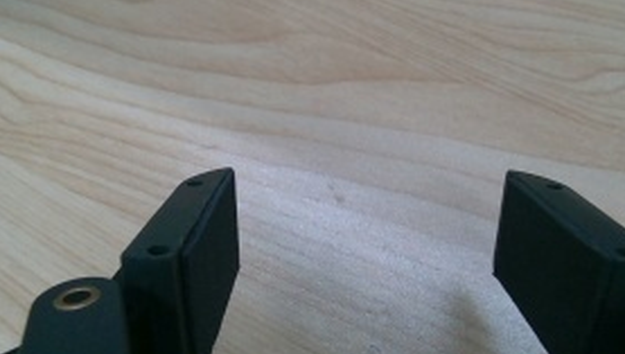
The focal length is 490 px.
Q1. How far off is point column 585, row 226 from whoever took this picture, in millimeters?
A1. Around 75 millimeters.

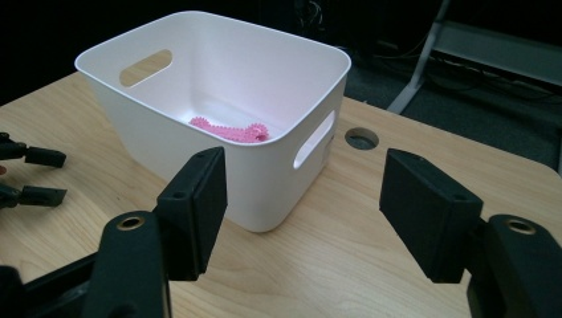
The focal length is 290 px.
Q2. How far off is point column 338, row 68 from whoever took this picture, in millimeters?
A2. Around 316 millimeters.

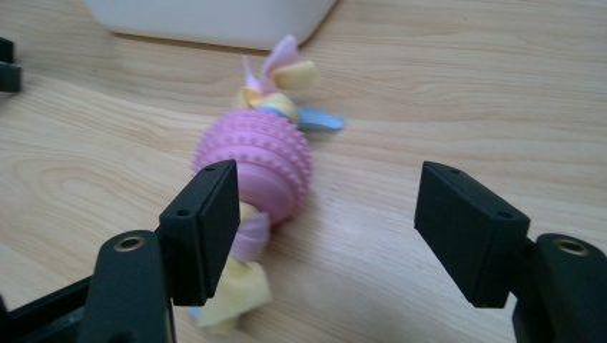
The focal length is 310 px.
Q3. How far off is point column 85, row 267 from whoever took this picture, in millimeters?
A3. Around 164 millimeters.

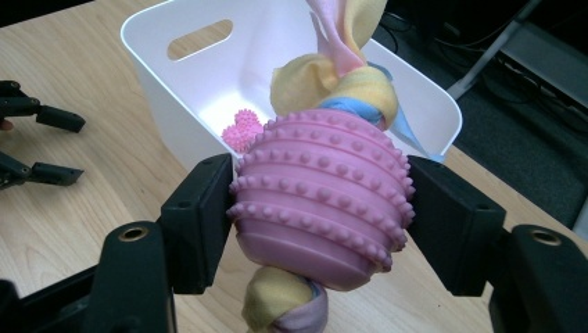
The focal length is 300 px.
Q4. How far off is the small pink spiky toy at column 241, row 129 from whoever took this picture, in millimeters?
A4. Around 347 millimeters.

